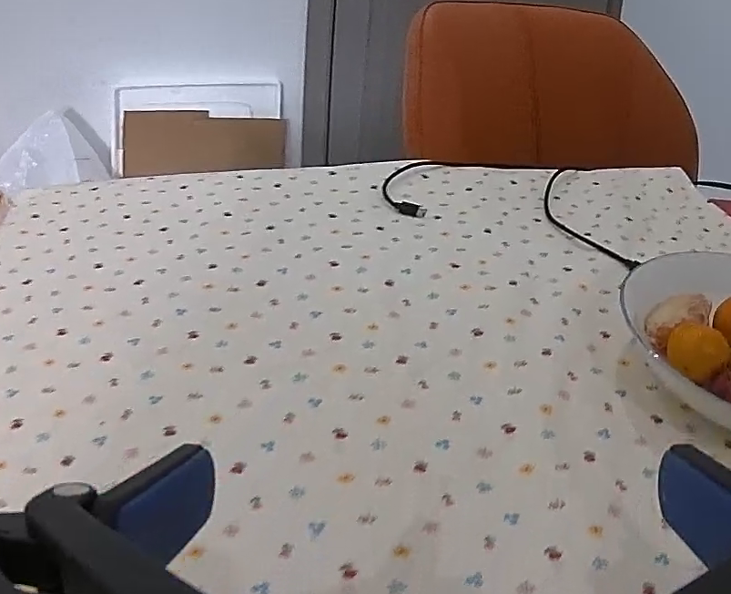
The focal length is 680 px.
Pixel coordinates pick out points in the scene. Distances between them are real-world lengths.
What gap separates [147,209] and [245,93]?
1288mm

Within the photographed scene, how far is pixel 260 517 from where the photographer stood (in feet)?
0.963

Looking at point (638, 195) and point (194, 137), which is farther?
point (194, 137)

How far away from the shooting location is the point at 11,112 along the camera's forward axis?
1692 millimetres

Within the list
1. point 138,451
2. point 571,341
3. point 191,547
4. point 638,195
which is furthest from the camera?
point 638,195

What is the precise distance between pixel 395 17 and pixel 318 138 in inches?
15.57

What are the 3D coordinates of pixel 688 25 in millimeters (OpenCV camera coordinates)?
(775, -670, 1425)

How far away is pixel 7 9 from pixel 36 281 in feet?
4.996

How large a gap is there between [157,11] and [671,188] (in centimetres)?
145.2

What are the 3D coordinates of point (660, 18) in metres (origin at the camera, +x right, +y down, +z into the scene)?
(0.758, -0.734, 1.548)

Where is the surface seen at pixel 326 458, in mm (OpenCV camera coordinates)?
(-20, 79, 328)

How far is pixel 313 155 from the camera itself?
6.155 feet

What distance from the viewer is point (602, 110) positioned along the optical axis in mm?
859

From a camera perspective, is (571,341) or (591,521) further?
(571,341)

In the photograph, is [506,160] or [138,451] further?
[506,160]

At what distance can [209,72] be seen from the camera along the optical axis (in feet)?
5.696

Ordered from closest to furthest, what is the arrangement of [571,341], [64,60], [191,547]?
[191,547] → [571,341] → [64,60]

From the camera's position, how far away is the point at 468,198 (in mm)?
611

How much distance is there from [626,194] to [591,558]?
1.500ft

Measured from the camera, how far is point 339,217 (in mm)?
569

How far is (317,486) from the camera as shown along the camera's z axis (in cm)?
31.3

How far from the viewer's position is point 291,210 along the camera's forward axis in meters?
0.573

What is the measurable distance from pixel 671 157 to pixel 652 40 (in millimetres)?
940
